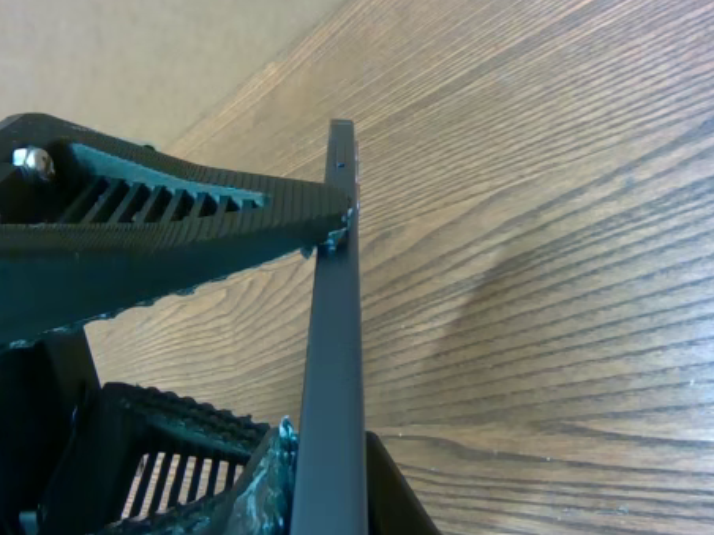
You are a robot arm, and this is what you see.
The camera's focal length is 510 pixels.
Next: depth of the spot at pixel <125, 119> minus depth of the spot at pixel <414, 515>. (in inches) Answer: 22.8
Of the spot at pixel <78, 335> and the spot at pixel <13, 310>, which is a longer way from the camera? Answer: spot at pixel <78, 335>
Measured from the camera, is the spot at pixel <33, 60> farther than the spot at pixel <188, 232>? Answer yes or no. Answer: Yes.
Please determine how far apart the spot at pixel <13, 310> and the spot at pixel <125, 119> are. (in inches) Answer: 25.6
What's the depth to the spot at pixel <267, 325>? (in inches) Answer: 15.2
Give me the direct distance from the spot at pixel <414, 515> to the spot at pixel <188, 232>. (in inches) Answer: 2.1
